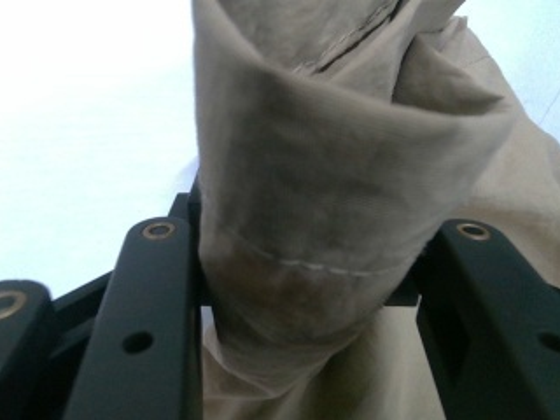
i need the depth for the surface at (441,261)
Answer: About 7.8 centimetres
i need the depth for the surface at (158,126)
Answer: About 15.6 centimetres
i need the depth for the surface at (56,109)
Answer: About 14.6 centimetres
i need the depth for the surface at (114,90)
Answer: About 15.5 centimetres
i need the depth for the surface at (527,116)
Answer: About 21.9 centimetres
